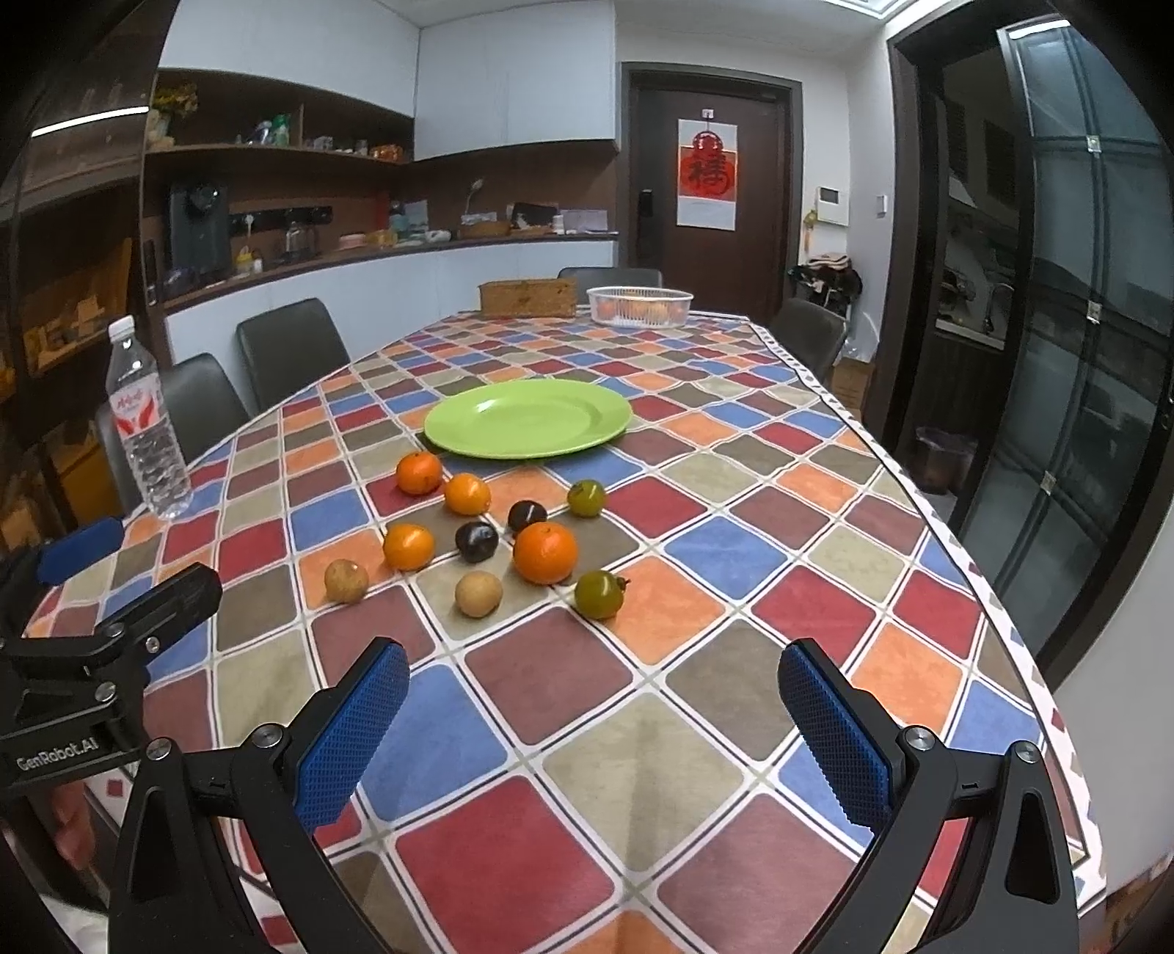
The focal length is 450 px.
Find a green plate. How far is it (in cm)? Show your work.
Position in the image: (527, 419)
Endpoints: (424, 425), (631, 413)
Size in the image = sqrt((631 - 424)^2 + (425 - 413)^2) = 207 px
Physical size: about 21.7 cm
Distance = focal length * physical size / size in the image = 450 * 21.7 / 207 = 47.2 cm
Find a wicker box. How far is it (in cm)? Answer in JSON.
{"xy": [527, 296], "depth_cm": 107.5}
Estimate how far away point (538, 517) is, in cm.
30.9
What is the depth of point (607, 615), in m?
0.244
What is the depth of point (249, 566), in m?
0.278
